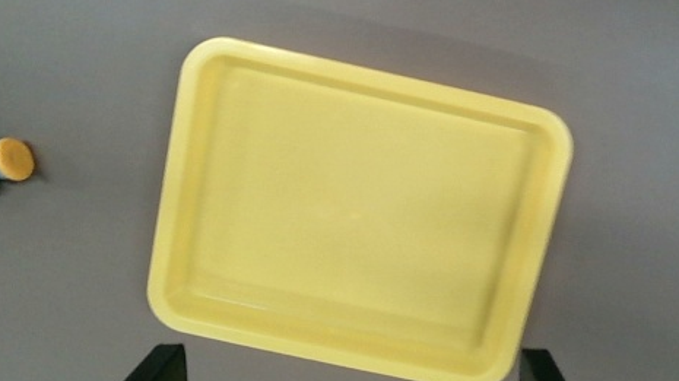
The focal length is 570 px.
In actual dimensions, is the yellow tray at <355, 213> or the yellow button at <15, 162> shorter in length?

yellow button

To bring the yellow button at <15, 162> to the yellow tray at <355, 213>, is the motion to the right or to the left in the image?

right

